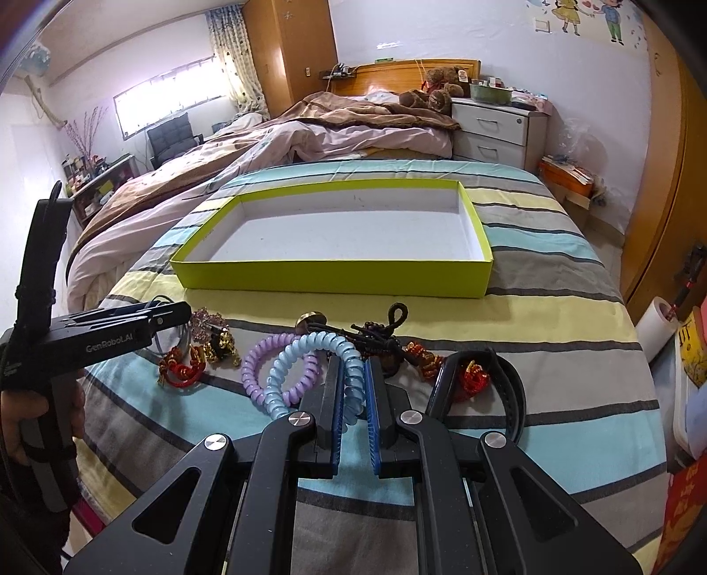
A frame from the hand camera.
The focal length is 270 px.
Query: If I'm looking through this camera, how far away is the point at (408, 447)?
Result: 2.6 inches
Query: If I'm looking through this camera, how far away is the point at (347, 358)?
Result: 4.9 inches
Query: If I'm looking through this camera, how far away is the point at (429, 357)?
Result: 5.8 inches
